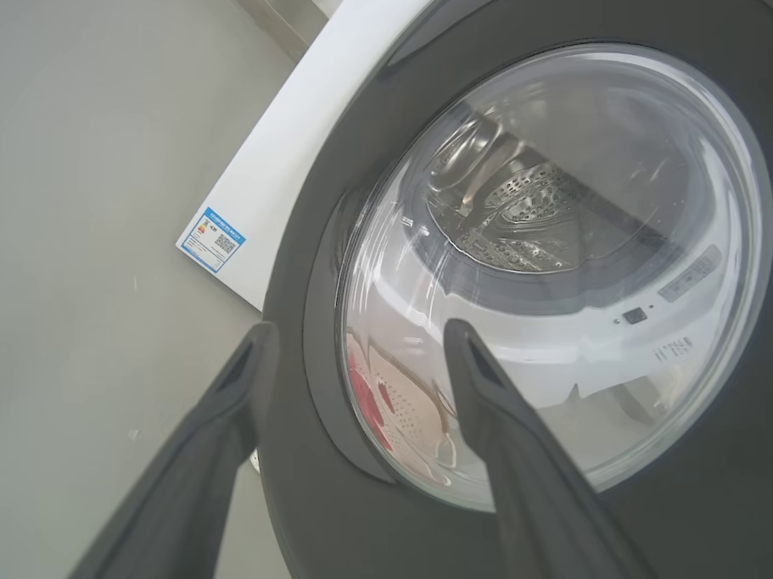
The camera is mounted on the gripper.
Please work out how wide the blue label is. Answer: Somewhere near 0.068 m.
